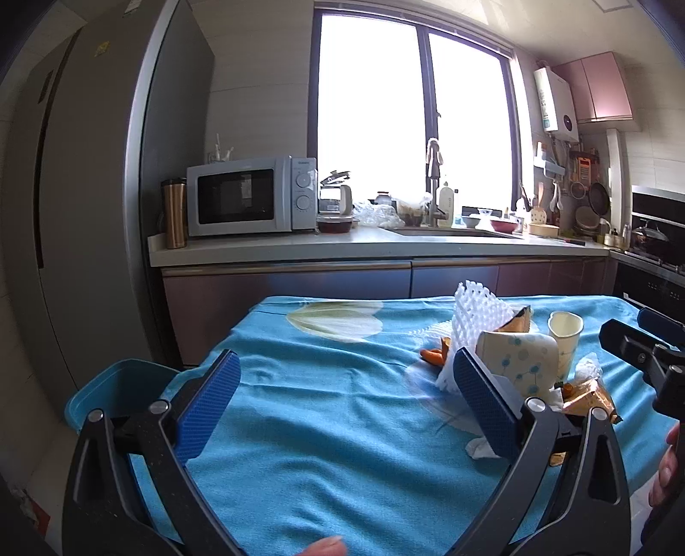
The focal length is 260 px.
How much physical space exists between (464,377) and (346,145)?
4.519 ft

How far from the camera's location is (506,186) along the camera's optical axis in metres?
1.488

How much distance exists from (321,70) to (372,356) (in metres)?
1.481

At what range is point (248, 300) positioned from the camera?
0.683 metres

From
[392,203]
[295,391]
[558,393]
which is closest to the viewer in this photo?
[558,393]

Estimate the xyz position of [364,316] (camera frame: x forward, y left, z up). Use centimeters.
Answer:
(43.7, -3.2, -6.7)

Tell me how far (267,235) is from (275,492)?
0.780 m

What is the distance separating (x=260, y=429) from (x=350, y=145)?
1357mm

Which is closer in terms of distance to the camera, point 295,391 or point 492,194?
point 295,391

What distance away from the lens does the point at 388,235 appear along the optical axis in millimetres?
829

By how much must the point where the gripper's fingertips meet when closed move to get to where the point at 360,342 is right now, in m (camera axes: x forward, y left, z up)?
(0.218, -0.020, -0.054)

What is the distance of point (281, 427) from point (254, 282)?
20.66 inches

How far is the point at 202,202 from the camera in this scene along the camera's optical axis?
777 mm

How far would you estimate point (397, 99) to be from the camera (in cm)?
122.8

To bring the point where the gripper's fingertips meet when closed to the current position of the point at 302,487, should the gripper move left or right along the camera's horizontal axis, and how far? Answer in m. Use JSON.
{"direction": "left", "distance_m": 0.031}

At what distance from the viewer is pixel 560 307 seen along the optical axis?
1.350 ft

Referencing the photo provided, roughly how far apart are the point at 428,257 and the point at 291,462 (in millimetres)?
679

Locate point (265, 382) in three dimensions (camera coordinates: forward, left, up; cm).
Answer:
(26.5, 8.9, -11.8)

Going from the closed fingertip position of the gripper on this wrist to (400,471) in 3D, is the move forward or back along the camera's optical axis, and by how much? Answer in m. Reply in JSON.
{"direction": "forward", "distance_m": 0.025}

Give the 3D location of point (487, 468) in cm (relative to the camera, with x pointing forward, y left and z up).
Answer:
(14.5, -11.4, -15.3)

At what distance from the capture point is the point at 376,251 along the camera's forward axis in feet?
2.333

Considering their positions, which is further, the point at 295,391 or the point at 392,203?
the point at 392,203

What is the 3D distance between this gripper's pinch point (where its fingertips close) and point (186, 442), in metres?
0.089

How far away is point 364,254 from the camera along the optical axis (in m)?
0.708

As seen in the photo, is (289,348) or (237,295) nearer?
(289,348)

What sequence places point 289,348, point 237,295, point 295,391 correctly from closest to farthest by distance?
point 295,391 → point 289,348 → point 237,295

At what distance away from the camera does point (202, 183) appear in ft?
2.480
